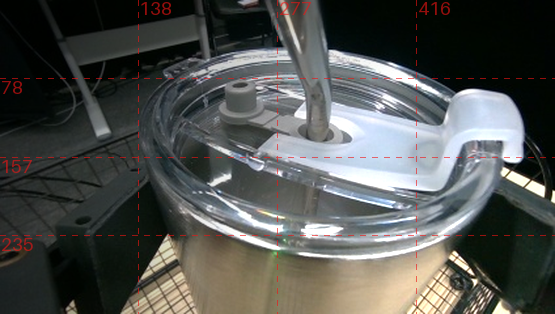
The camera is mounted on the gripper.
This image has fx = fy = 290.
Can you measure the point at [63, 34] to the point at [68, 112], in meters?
0.41
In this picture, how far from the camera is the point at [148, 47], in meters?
1.63
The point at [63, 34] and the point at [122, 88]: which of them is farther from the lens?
point at [122, 88]
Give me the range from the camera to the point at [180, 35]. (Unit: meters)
1.70
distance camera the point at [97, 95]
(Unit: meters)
1.67
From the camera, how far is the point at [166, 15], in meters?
1.62
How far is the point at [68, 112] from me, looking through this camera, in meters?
1.55
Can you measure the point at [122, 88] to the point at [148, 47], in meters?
0.32
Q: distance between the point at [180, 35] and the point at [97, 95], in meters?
0.60
